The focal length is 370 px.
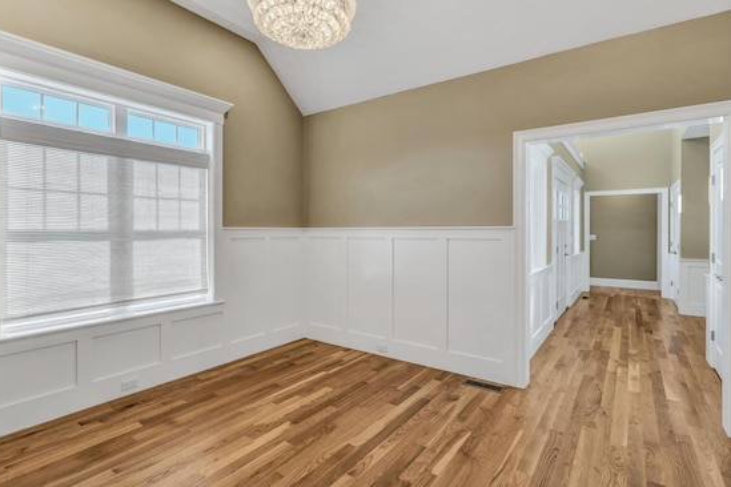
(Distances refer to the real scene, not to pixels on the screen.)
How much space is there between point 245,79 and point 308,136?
1.02 meters

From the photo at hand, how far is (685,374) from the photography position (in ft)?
11.6

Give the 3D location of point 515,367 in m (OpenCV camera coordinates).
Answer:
(1.31, 1.09, 3.28)

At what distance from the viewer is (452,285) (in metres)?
3.64

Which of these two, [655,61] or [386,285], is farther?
[386,285]

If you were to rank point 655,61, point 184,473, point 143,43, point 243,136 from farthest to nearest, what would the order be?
point 243,136
point 143,43
point 655,61
point 184,473

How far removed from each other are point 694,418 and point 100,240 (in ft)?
15.4

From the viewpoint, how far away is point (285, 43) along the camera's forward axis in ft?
7.59

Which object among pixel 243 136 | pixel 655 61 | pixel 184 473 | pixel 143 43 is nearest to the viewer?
pixel 184 473

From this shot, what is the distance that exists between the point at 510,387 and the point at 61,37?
14.6 feet

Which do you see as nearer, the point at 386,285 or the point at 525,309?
the point at 525,309

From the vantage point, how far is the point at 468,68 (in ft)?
11.3

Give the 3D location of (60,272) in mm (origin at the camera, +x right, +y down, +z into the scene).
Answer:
(-2265, 212, 2786)

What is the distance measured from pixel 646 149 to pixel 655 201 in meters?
2.17

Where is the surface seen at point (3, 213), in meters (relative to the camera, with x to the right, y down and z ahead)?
(-2.43, -0.20, 2.51)

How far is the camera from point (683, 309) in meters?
6.06

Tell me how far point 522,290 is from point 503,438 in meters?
1.25

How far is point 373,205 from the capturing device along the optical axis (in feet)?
13.8

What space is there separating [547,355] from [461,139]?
8.38ft

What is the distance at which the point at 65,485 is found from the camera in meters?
2.03

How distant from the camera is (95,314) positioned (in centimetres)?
299

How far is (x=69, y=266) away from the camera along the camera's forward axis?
2833mm
